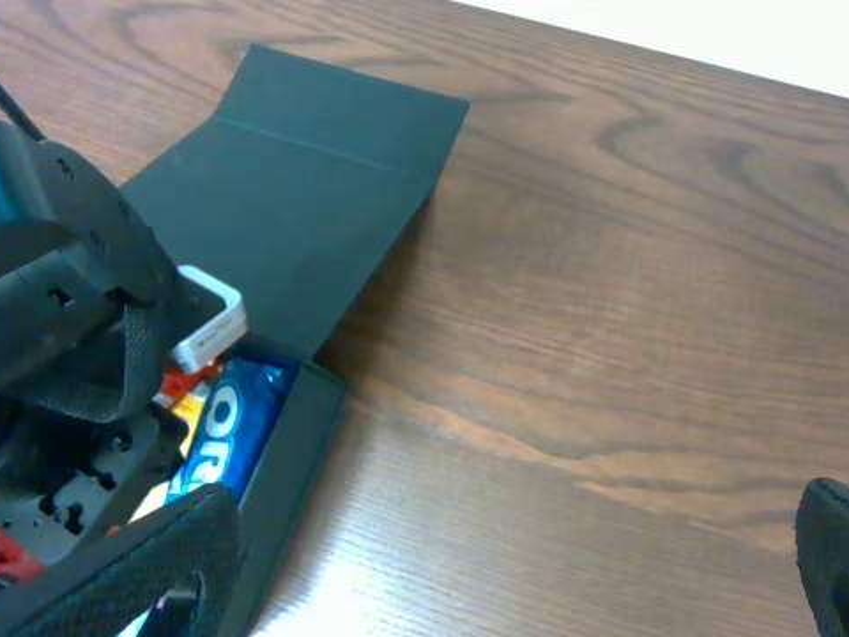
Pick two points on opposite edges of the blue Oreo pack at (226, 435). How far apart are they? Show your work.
True span ≈ 4.0 cm
Edge pixels: (198, 423), (261, 451)
Apparent span = √((261 − 198)² + (451 − 423)²) = 69 px
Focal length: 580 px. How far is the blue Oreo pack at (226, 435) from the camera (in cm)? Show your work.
Distance = focal length × true span / apparent span = 580 × 4.0 / 69 = 33.6 cm
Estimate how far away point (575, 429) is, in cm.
39.3
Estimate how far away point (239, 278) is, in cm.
36.2
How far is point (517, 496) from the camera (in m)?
0.383
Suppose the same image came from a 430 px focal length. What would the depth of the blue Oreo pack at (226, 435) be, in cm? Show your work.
Distance = focal length × true span / apparent span = 430 × 4.0 / 69 = 24.9 cm
